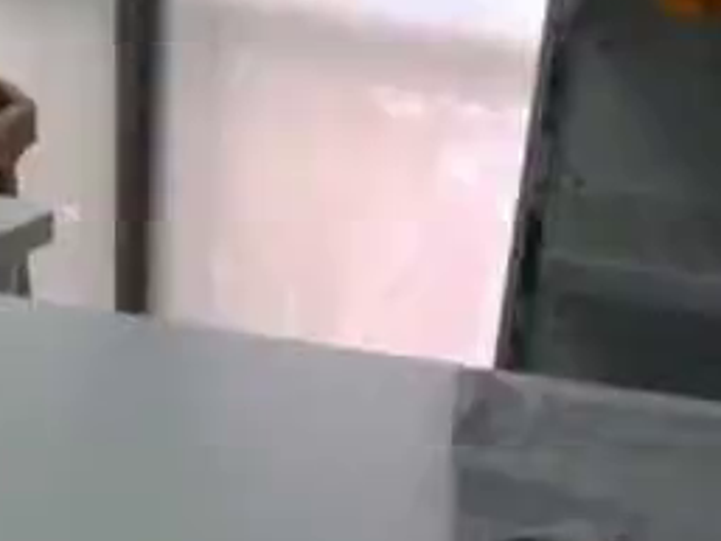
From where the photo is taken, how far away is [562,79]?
2.913 feet

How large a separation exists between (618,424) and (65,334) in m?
0.289

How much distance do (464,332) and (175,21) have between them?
72.0 cm

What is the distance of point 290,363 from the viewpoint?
50.2 cm

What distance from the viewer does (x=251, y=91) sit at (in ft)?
5.519

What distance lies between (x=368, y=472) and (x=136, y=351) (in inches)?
6.35

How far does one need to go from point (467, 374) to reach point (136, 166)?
4.398ft

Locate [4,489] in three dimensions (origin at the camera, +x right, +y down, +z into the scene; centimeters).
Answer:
(-12.8, 8.1, 36.5)

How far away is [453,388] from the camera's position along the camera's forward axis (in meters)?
0.485

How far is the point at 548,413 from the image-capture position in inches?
18.22

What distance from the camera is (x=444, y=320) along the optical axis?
1682 millimetres

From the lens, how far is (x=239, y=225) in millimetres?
1744

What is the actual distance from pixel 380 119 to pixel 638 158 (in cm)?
47.5

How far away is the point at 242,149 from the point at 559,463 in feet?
4.464

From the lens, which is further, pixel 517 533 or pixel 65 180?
pixel 65 180

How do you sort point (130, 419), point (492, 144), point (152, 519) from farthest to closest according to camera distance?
1. point (492, 144)
2. point (130, 419)
3. point (152, 519)

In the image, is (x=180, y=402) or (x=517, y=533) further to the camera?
(x=180, y=402)

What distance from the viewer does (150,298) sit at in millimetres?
1818

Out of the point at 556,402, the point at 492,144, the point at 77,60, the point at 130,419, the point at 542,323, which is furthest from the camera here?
the point at 77,60

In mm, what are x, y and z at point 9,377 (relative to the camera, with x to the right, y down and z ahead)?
(-157, 50, 458)

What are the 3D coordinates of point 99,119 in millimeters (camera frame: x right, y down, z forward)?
(-443, -260, 1768)

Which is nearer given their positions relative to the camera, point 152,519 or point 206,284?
point 152,519

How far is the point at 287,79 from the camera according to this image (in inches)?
65.33
